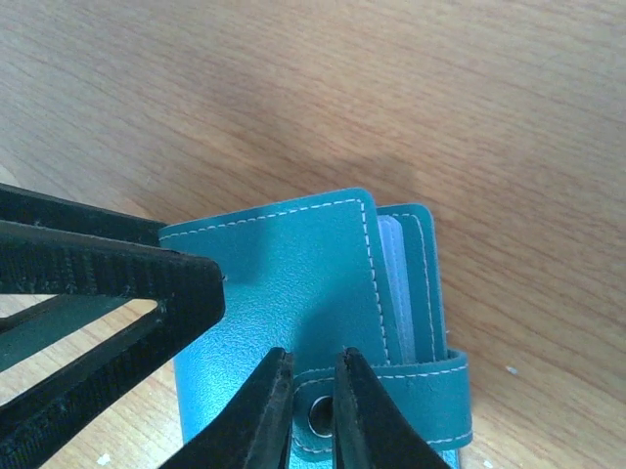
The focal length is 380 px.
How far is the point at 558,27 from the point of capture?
99mm

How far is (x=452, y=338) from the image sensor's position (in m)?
0.107

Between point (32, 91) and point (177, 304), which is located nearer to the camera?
point (177, 304)

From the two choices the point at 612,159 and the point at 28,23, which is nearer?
the point at 612,159

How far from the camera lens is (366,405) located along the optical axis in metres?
0.064

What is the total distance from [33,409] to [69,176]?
0.345 feet

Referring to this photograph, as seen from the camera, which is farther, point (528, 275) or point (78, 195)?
point (78, 195)

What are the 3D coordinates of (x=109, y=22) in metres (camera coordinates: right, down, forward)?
(-0.077, -0.079, 0.143)

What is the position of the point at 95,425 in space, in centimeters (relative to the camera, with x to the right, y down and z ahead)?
(-8.4, 7.4, 14.5)

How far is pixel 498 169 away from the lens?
0.339ft

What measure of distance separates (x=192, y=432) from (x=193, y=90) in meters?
0.108

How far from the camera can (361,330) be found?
95 mm

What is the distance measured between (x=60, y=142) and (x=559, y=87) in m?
0.172

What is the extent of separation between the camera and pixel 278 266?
100 mm

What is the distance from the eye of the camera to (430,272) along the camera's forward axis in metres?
0.099

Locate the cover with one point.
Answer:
[294,274]

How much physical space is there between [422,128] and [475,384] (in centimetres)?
7.4

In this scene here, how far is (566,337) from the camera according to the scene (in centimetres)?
9.9
